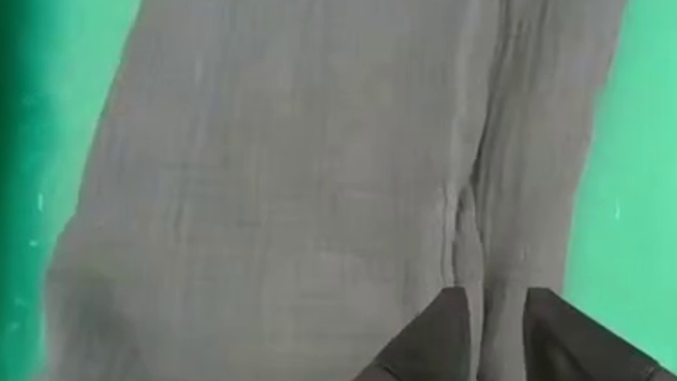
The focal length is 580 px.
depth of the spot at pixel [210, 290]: 21.8 cm
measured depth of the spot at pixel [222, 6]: 24.8 cm
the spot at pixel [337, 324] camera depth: 20.9 cm
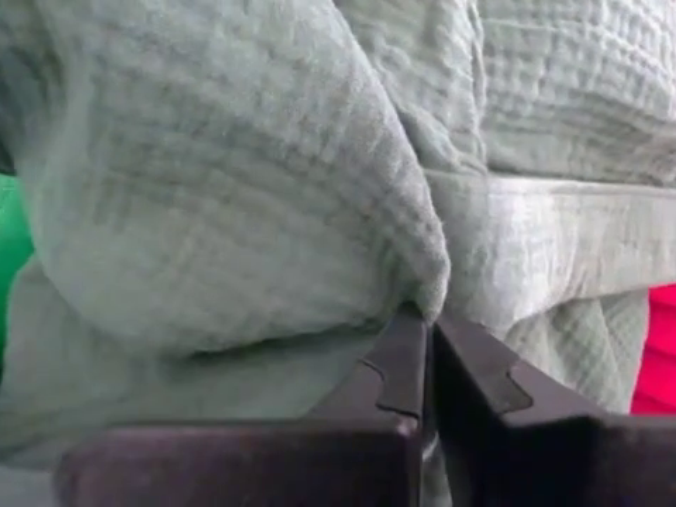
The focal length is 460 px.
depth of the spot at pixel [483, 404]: 6.2 cm
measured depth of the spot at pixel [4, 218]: 16.4 cm
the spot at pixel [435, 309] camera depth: 9.9 cm
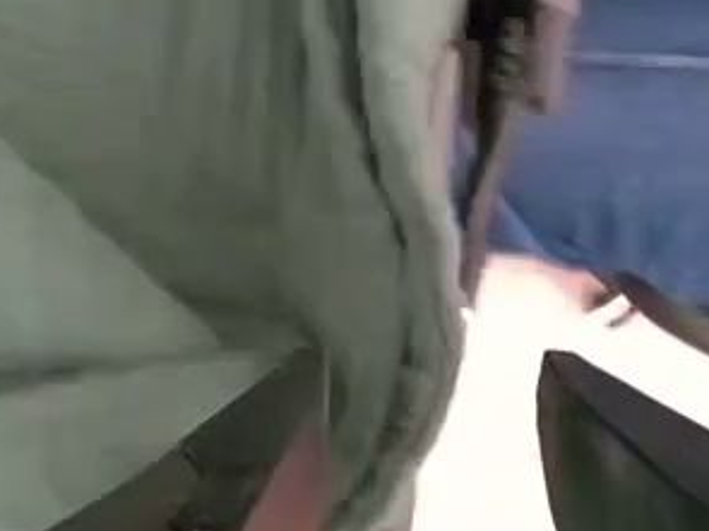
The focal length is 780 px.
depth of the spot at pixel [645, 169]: 40.7 cm
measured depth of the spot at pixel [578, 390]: 8.9 cm
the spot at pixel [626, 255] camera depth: 44.3 cm
